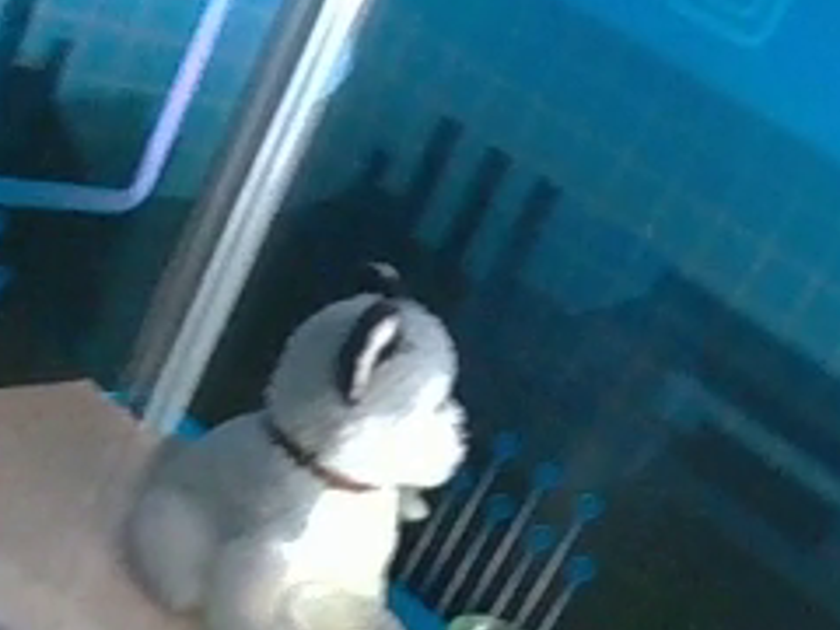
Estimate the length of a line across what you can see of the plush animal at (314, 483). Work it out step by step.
Real size ~ 22.1 cm
Edge pixels: (177, 606), (456, 357)
Size in pixels = sqrt((456 - 177)**2 + (606 - 357)**2) = 374 px
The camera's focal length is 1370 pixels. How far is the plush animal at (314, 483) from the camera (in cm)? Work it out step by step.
Depth = focal length * real size / size in pixels = 1370 * 22.1 / 374 = 81.0 cm
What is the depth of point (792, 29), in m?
0.83
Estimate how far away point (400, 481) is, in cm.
79.7
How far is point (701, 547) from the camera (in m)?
0.89
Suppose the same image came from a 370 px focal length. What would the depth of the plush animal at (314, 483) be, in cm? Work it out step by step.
Depth = focal length * real size / size in pixels = 370 * 22.1 / 374 = 21.9 cm
